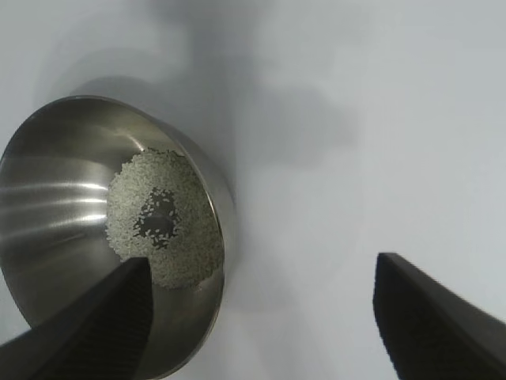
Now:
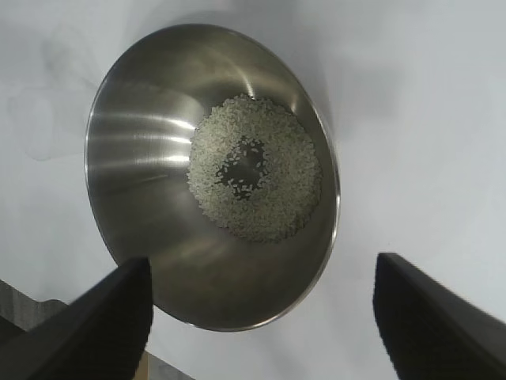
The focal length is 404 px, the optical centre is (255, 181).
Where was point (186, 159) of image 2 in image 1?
[102, 216]
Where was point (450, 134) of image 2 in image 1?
[330, 167]
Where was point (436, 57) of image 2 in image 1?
[309, 102]
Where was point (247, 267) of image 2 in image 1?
[169, 315]
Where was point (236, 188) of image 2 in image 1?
[153, 238]
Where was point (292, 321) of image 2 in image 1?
[222, 361]
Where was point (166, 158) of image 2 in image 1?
[81, 219]
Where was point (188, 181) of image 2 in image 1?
[107, 237]
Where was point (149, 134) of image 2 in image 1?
[60, 199]
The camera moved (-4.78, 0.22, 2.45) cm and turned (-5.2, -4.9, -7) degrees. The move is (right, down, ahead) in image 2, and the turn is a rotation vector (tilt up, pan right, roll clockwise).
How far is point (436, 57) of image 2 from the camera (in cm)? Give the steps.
Match in image 1: (309, 102)
Lens distortion: small
Without the rotation = (309, 102) rotated by (5.2, 4.9, 7) degrees = (358, 71)
Shift in x = 358 - 436 = -78 px
Pixels from centre = 358 - 255 = 103 px
Depth = (focal length · move right - pixels from centre · move ahead) / shift = (404 · (-4.78) - 103 · 2.45) / (-78) = (-1931.12 - 252.35) / (-78) = -2183.47 / (-78) = 28.0 cm
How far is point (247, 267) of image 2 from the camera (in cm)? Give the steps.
Match in image 1: (169, 315)
Lens distortion: small
Without the rotation = (169, 315) rotated by (5.2, 4.9, 7) degrees = (193, 265)
Shift in x = 193 - 247 = -54 px
Pixels from centre = 193 - 255 = -62 px
Depth = (focal length · move right - pixels from centre · move ahead) / shift = (404 · (-4.78) - (-62) · 2.45) / (-54) = (-1931.12 - (-151.9)) / (-54) = -1779.22 / (-54) = 32.9 cm
